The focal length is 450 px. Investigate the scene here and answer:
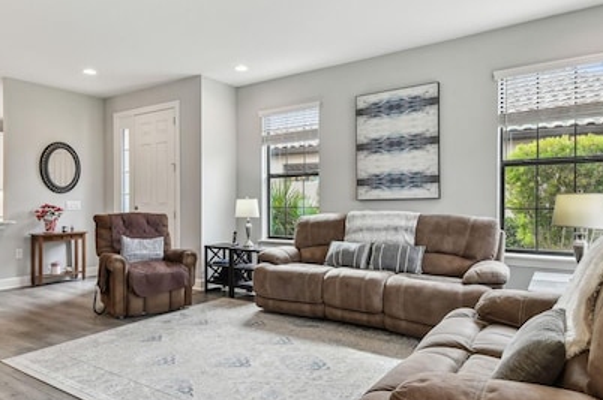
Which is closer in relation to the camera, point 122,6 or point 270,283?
point 122,6

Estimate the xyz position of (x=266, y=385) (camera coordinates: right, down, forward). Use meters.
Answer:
(-0.21, 1.09, 2.60)

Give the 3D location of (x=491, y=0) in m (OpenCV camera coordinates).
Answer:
(1.44, -1.53, 3.62)

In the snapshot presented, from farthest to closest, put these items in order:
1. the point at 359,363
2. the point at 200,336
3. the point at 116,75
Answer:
the point at 116,75 → the point at 200,336 → the point at 359,363

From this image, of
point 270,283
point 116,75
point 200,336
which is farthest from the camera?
point 116,75

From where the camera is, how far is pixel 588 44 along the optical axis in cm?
386

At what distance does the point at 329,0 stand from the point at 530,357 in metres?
2.96

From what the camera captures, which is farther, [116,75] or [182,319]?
[116,75]

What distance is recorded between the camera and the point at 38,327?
369 centimetres

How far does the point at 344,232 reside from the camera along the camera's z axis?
4.65 meters

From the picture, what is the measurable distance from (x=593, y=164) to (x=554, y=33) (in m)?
1.14

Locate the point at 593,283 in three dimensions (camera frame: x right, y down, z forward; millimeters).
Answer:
(874, 256, 1433)

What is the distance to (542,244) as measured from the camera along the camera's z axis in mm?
4139

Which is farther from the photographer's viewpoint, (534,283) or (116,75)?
(116,75)

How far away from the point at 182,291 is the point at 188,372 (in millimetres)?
1757

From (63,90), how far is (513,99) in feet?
18.0

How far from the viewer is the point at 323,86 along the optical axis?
529 centimetres

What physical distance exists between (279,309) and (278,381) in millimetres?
1562

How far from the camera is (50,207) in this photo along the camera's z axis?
5.62 metres

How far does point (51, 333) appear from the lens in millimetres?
3532

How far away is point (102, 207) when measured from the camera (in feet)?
21.3

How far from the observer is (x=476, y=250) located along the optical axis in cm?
399

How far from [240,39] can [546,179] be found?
3.02 meters
